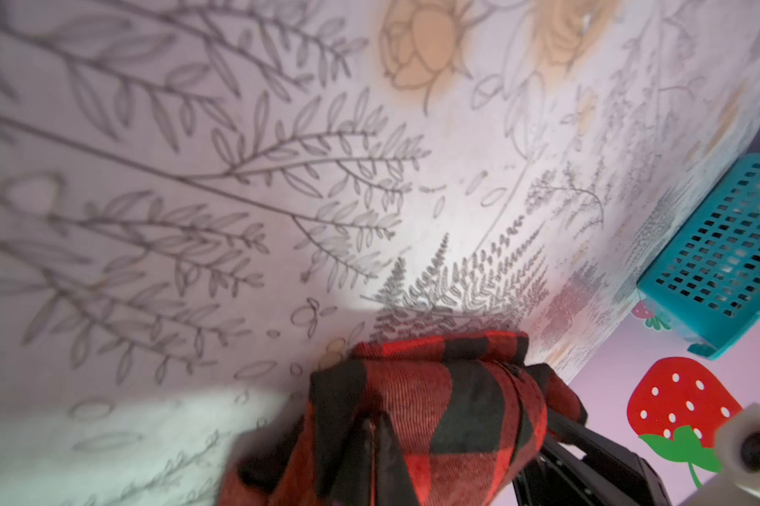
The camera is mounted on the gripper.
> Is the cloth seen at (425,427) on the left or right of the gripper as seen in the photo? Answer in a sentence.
Relative to my fingers, the cloth is on my right.
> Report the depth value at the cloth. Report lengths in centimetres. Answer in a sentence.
Measured from the camera, the cloth is 9.9 cm away.
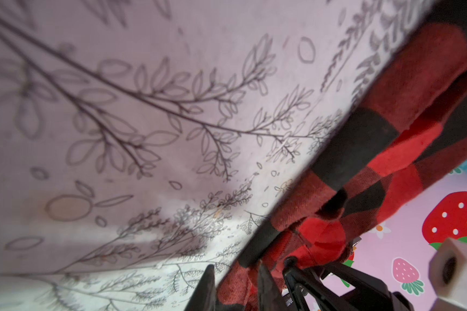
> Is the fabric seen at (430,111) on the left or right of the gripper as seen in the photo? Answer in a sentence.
Relative to my fingers, the fabric seen at (430,111) is on my right.
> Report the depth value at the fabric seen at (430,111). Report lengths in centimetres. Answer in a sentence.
Measured from the camera, the fabric seen at (430,111) is 9.2 cm away.
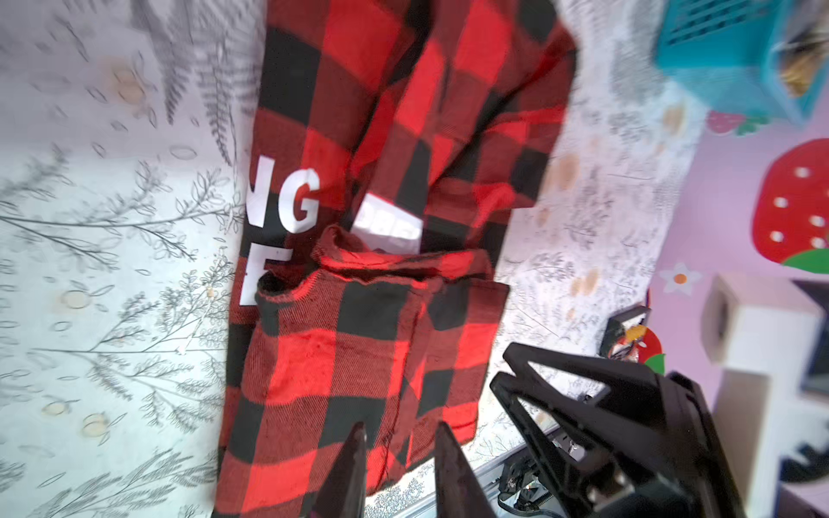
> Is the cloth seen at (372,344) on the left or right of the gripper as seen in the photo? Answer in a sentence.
Relative to my fingers, the cloth seen at (372,344) is on my left.
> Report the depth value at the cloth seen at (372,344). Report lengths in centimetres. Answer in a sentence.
Measured from the camera, the cloth seen at (372,344) is 17.6 cm away.
